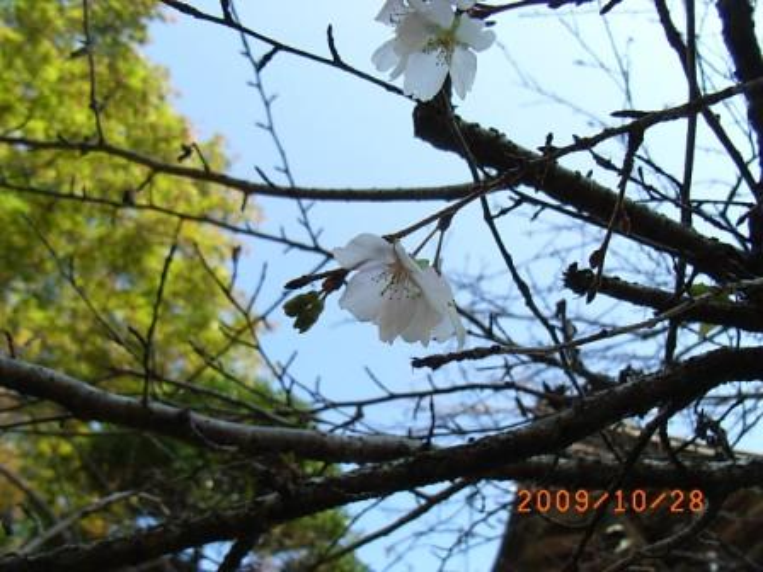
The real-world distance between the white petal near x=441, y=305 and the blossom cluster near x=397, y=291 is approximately 13 millimetres.
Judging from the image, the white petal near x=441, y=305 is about 18 millimetres long.
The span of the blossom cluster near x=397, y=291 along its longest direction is 35 millimetres.
